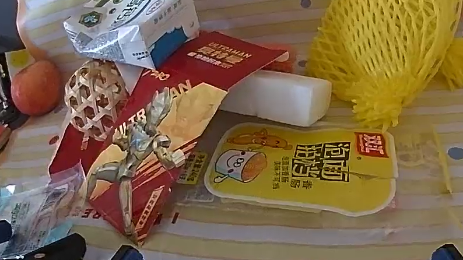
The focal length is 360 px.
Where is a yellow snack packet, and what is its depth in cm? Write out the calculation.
Pixel: (305, 170)
Opposite edges: (207, 160), (396, 176)
Size in pixels = √((396 − 207)² + (176 − 160)²) = 190 px
Actual size ≈ 12.7 cm
Distance = focal length × actual size / size in pixels = 360 × 12.7 / 190 = 24.1 cm
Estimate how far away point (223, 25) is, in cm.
37.9
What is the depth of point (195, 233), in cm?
21.9
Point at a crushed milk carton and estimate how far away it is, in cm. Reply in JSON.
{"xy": [130, 24], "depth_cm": 23.5}
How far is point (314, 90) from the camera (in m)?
0.252
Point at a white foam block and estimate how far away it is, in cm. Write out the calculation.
Pixel: (276, 97)
Opposite edges: (272, 120), (281, 72)
Size in pixels = √((281 − 272)² + (120 − 72)²) = 49 px
Actual size ≈ 3.7 cm
Distance = focal length × actual size / size in pixels = 360 × 3.7 / 49 = 27.2 cm
